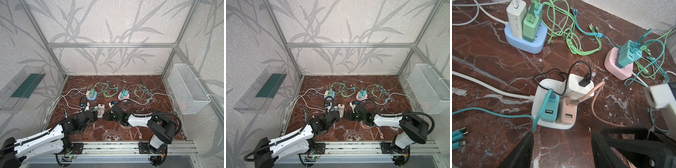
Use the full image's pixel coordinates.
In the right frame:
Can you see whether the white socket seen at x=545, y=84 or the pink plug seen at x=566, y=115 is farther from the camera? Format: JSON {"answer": "white socket"}
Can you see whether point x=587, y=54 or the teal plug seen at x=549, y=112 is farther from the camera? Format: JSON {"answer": "point x=587, y=54"}
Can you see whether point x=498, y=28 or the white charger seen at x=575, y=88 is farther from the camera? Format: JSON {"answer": "point x=498, y=28"}
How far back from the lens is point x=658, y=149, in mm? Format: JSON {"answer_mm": 112}
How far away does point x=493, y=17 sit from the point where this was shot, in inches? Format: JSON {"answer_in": 10}
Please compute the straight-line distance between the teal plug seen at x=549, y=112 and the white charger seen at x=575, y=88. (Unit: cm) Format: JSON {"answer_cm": 6}
